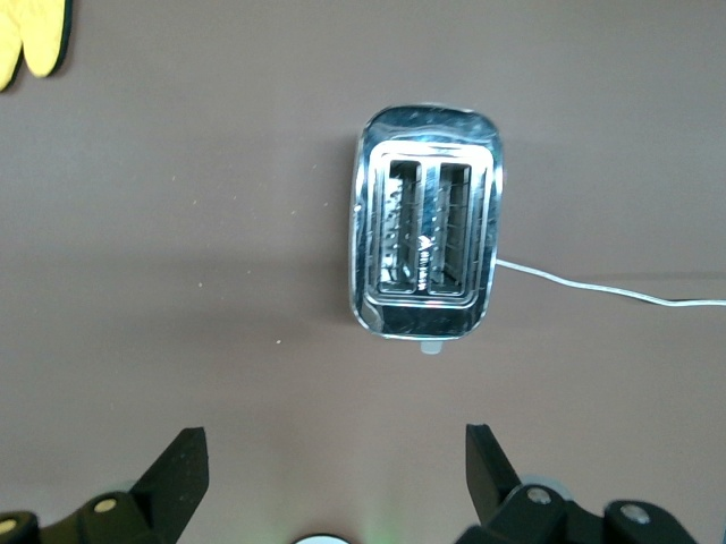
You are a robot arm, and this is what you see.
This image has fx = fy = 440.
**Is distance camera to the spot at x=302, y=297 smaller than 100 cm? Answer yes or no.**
yes

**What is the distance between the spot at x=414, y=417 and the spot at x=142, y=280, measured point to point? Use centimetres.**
Around 45.8 cm.

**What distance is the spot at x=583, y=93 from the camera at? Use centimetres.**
60.4 cm or so.

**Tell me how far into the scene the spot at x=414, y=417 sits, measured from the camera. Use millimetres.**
About 681 mm.

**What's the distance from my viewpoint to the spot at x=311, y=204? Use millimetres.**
Roughly 624 mm from the viewpoint.

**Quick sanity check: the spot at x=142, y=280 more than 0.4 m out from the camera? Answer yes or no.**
yes

